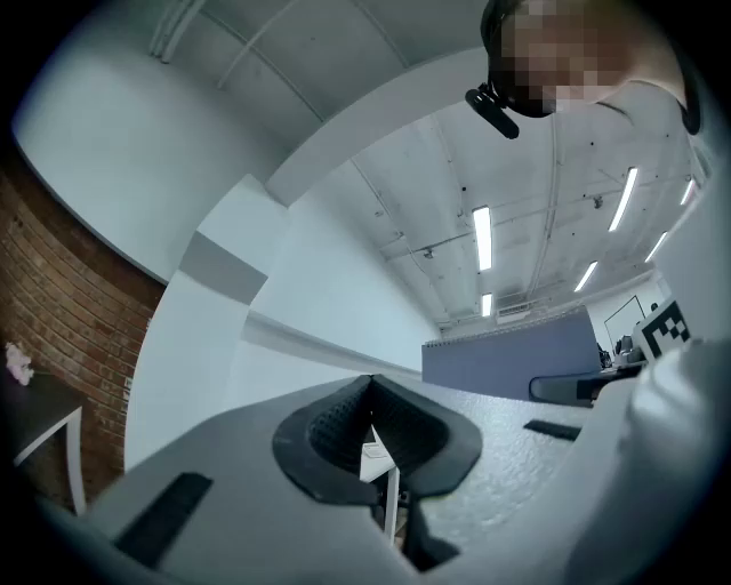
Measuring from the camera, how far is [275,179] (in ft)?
2.847

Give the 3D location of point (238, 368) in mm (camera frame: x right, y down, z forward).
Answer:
(-752, 452, 827)

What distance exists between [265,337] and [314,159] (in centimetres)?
112.9

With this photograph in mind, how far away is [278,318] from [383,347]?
1363 mm

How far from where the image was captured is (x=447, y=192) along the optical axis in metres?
1.955

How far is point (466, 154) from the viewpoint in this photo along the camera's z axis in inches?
63.73

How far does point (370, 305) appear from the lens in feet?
6.589

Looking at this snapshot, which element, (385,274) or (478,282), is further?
(478,282)

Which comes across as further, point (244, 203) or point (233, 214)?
point (244, 203)

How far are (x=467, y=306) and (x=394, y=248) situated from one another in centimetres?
314.8

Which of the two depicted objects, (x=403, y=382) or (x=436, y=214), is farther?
(x=436, y=214)

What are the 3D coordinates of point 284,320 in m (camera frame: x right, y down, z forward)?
(-0.517, 0.184, 1.029)

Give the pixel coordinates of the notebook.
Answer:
[513,360]

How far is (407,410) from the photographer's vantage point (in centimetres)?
7.4

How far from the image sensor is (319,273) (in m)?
1.416

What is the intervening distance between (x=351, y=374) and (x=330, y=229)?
59.65 inches

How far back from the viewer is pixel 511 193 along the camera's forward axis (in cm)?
189.4

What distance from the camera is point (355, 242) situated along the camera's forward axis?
2.115 metres
